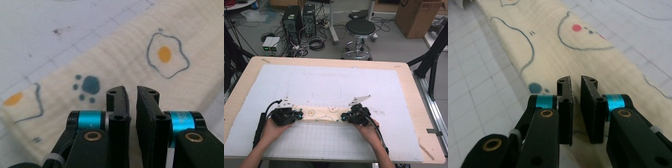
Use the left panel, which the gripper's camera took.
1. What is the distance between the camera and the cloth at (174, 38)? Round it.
approximately 13 centimeters
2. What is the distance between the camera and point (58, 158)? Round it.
approximately 6 centimeters
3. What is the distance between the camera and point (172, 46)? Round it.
approximately 13 centimeters
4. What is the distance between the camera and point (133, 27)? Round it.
approximately 12 centimeters
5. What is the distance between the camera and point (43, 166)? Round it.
approximately 6 centimeters
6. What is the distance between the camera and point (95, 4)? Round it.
approximately 17 centimeters
